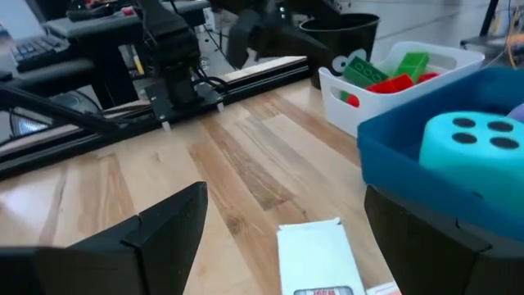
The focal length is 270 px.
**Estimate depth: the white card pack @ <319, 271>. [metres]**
0.209 metres

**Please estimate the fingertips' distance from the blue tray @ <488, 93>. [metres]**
0.408 metres

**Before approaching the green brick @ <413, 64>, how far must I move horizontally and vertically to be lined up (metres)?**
Right by 0.225 metres / up by 0.034 metres

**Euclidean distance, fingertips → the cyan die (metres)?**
0.184 metres

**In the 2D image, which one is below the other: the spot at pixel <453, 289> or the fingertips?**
The spot at pixel <453, 289>

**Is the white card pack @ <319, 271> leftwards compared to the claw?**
No

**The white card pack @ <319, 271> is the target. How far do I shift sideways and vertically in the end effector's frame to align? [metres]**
Right by 0.035 metres / down by 0.108 metres

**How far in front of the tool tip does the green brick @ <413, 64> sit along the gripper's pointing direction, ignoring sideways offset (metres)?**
0.337 metres

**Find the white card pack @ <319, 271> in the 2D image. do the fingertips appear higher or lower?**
Higher

